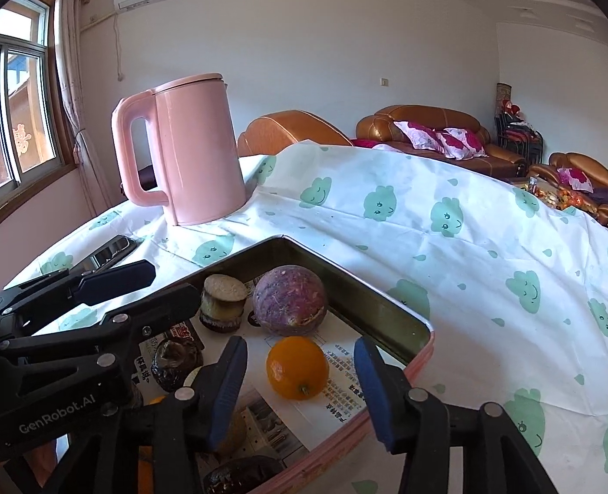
- How far away from the viewer does the point at [422, 121] sit (cm)? Round it. Just the number.
= 241
- Please report the distance between the lens and the point at [286, 217]. Report lengths in cm. Round it. Just the number.
= 33
- From where the camera is, is the point at [325, 116] the more distant one compared to the point at [423, 304]? (yes/no)
= Yes.
